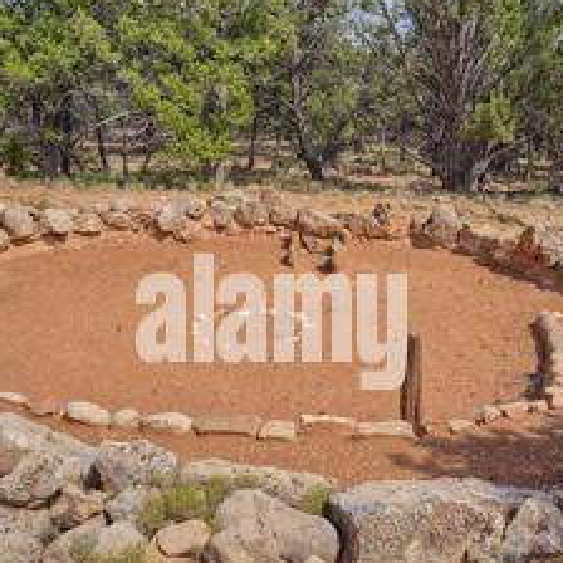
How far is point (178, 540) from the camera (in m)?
3.219
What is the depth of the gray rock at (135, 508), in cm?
344.6
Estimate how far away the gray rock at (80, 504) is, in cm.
344.9
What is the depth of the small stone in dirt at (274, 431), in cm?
494.5
